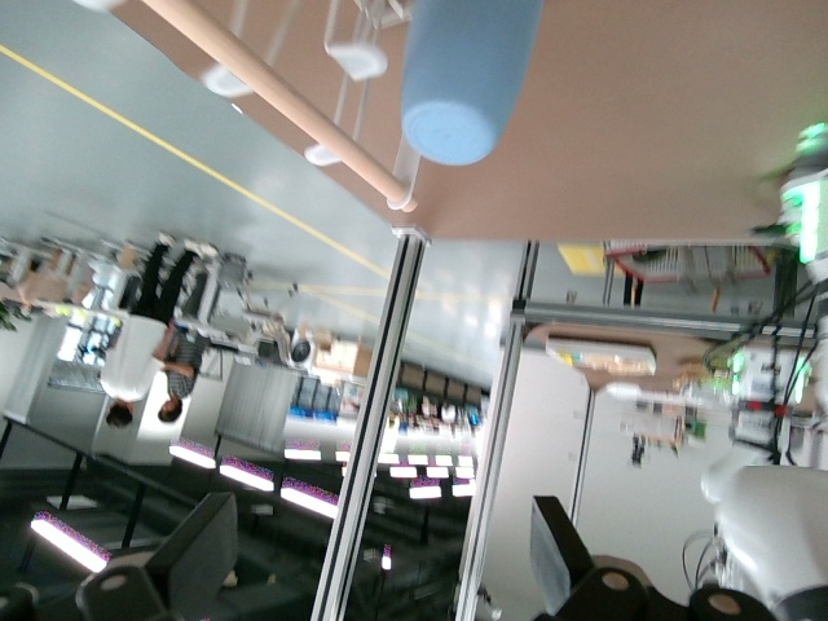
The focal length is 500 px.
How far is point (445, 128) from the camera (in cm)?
26.6
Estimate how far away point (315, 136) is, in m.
0.267
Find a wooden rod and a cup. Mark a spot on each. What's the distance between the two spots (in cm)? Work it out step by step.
Wooden rod: at (278, 105), depth ~ 24.3 cm
Cup: at (466, 66), depth ~ 25.3 cm
Offset across the image ~ 9.6 cm
Depth offset = 25.3 - 24.3 = 1.0 cm
Distance = sqrt(offset across the image**2 + depth offset**2) = sqrt(9.6**2 + 1.0**2) = 9.7 cm
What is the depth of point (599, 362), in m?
1.493
